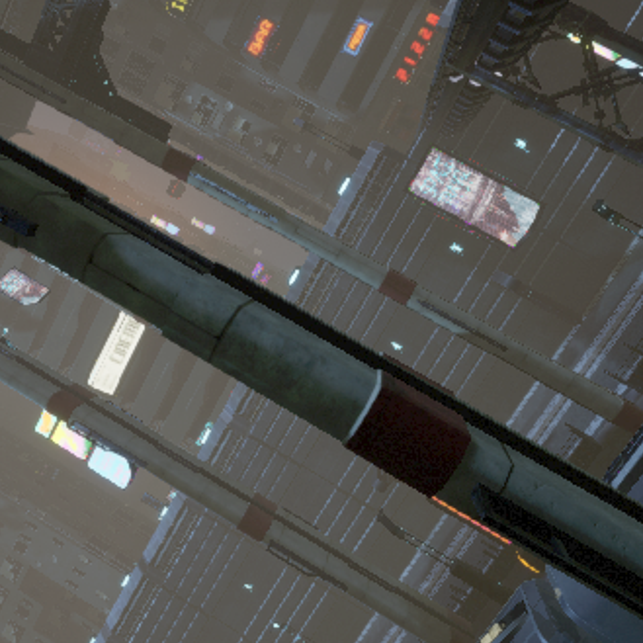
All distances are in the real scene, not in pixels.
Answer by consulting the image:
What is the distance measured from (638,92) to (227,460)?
29.3m

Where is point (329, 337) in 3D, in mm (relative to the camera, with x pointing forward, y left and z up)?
(7724, -61, -199)

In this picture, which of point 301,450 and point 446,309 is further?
point 301,450

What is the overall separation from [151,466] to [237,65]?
33.1 metres

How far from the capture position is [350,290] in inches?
1388

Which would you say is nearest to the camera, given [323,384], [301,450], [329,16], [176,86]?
[323,384]

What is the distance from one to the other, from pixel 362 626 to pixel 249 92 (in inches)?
1466

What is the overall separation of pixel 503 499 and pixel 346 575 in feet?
62.5

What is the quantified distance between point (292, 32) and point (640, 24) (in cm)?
2111

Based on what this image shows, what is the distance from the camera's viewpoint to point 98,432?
2398cm

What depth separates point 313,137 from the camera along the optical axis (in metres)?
46.3

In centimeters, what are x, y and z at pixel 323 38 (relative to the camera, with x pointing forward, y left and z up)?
(4269, 8, 1901)

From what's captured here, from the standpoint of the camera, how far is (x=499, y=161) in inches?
1320

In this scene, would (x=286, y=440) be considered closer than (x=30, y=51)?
No

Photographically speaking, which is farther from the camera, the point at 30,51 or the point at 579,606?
the point at 30,51

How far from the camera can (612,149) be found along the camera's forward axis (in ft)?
68.6

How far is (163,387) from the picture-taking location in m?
49.3

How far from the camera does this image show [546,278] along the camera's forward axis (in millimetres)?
33972

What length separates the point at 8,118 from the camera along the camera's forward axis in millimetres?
42961

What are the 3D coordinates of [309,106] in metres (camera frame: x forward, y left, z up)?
(46.16, 1.08, 15.66)

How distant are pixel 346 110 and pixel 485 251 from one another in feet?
58.3

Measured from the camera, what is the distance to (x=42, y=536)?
55454mm

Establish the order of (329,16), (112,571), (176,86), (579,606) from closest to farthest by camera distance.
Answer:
(579,606) → (329,16) → (176,86) → (112,571)
